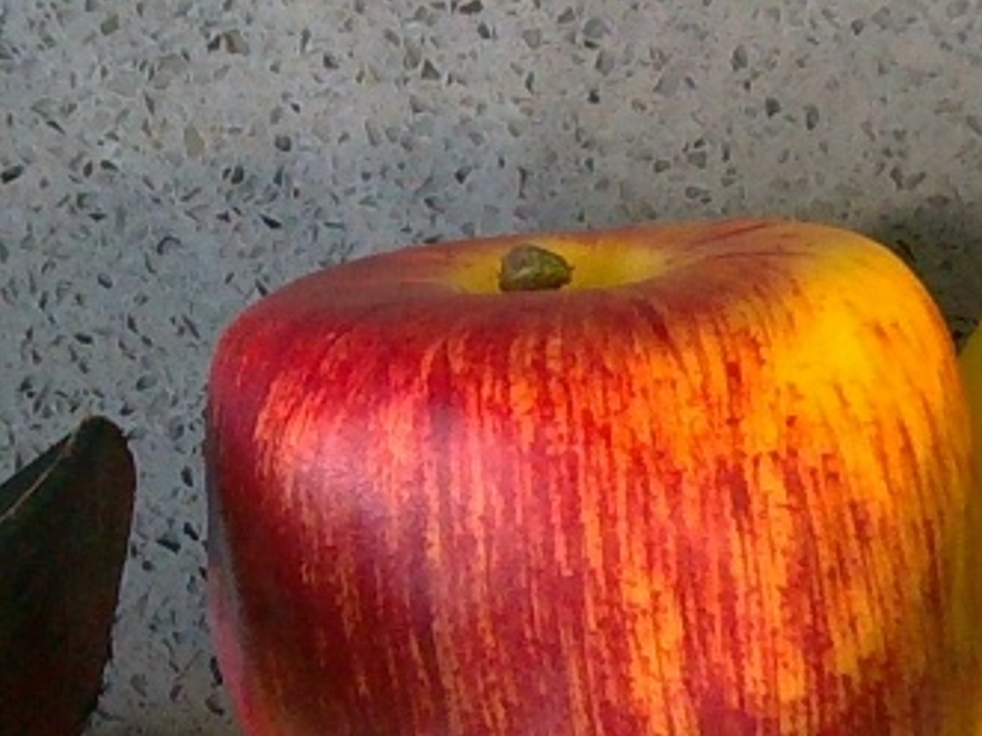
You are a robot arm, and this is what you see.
### Could you estimate how far the apple is from the camera?
3.1 in.

